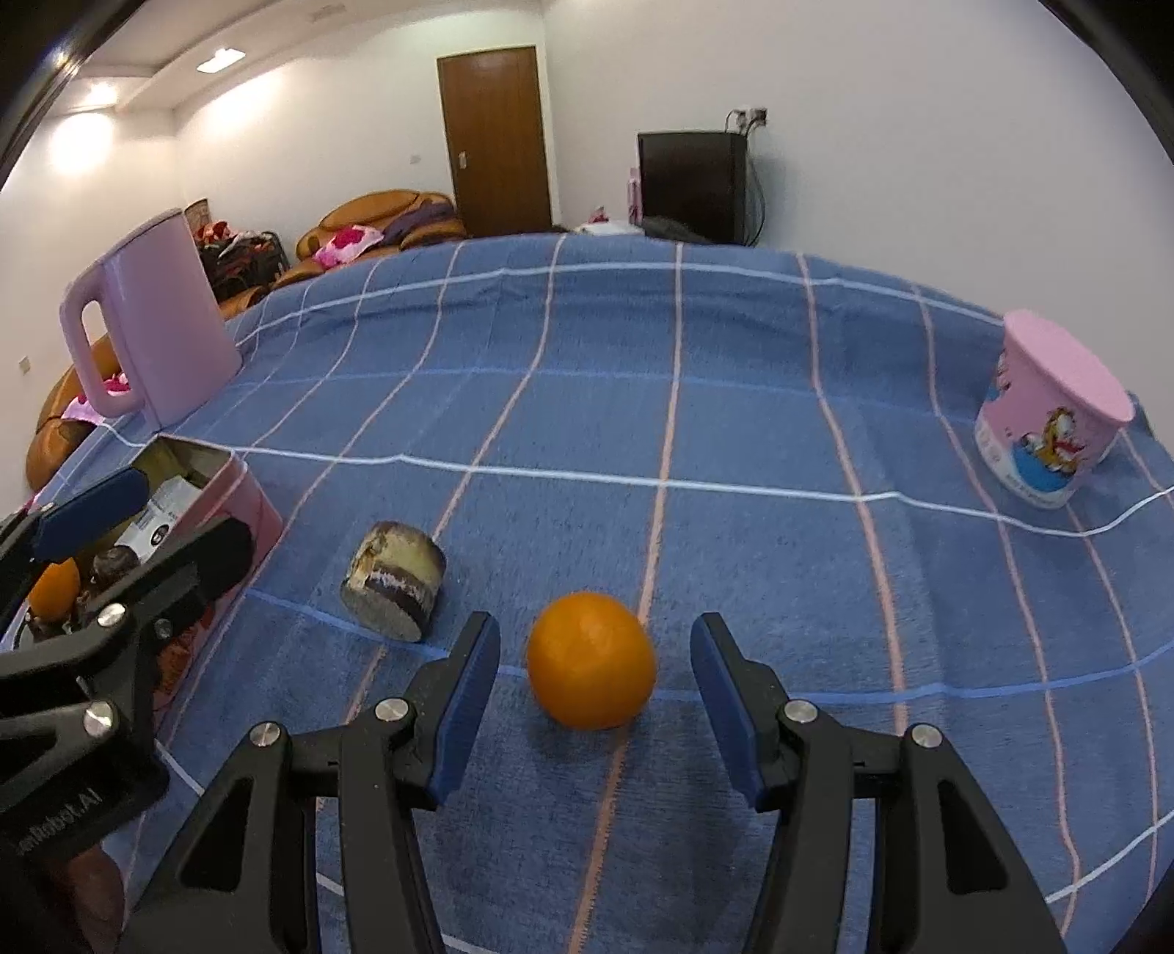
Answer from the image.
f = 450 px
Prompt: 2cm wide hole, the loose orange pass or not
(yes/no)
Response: no

